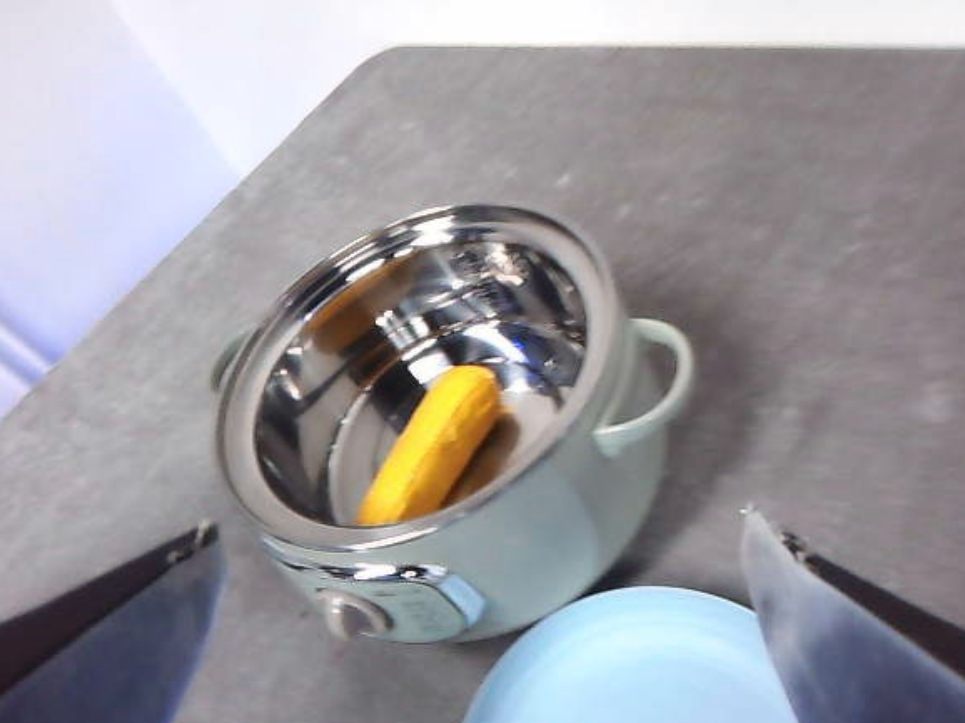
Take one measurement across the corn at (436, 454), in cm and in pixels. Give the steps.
Physical size ≈ 4.3 cm
Endpoints: (403, 433), (463, 472)
Size in the image = √((463 - 403)² + (472 - 433)²) = 72 px
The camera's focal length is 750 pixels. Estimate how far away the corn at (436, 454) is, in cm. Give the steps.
Distance from the camera = focal length × physical size / size in the image = 750 × 4.3 / 72 = 44.8 cm
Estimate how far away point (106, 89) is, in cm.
127.7
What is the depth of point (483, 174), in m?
0.73
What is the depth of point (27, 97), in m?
1.20
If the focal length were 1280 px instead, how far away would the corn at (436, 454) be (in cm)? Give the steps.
Distance from the camera = focal length × physical size / size in the image = 1280 × 4.3 / 72 = 76.4 cm
